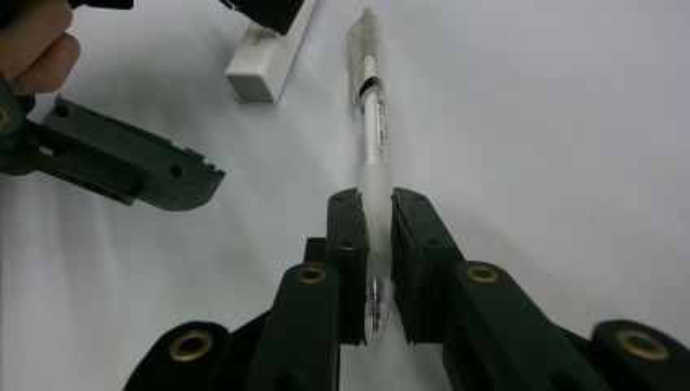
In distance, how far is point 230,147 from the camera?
0.16 metres

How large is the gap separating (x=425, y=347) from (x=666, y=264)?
0.236 ft

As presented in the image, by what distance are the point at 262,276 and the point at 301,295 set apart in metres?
0.07

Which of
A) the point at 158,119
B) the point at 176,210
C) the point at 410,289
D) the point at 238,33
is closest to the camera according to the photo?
the point at 410,289

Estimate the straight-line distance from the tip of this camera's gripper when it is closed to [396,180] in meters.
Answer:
0.02

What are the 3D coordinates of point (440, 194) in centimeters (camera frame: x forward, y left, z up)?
(12.5, -3.4, 0.0)

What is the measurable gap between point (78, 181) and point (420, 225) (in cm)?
8.9

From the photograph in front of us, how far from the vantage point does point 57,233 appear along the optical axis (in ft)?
0.50

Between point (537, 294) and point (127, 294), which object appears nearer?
point (537, 294)

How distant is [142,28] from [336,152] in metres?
0.17

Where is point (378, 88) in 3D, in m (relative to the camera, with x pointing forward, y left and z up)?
(0.132, -0.013, 0.040)

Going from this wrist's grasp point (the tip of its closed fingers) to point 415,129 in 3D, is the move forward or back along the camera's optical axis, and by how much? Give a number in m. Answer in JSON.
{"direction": "forward", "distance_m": 0.028}

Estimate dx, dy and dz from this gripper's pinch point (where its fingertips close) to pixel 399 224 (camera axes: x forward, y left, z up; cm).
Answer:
(-2.6, -0.5, 0.0)

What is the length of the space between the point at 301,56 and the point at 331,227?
0.406 feet

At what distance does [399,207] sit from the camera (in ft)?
0.29

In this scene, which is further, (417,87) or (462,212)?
(417,87)

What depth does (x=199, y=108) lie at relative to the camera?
175 mm

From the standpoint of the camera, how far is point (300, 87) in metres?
0.17

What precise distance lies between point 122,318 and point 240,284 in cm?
4.5

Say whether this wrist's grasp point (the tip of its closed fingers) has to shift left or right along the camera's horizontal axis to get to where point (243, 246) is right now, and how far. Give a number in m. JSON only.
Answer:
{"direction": "left", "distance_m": 0.046}

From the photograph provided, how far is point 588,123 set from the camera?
12.6cm

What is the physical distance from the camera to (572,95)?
0.13 meters

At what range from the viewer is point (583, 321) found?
97mm

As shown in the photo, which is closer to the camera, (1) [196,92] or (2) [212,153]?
(2) [212,153]

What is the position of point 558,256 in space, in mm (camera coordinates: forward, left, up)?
(106, -65, -19)

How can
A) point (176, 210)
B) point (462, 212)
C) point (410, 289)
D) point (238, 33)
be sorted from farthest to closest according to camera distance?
point (238, 33), point (462, 212), point (176, 210), point (410, 289)

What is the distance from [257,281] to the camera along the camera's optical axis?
4.84 inches
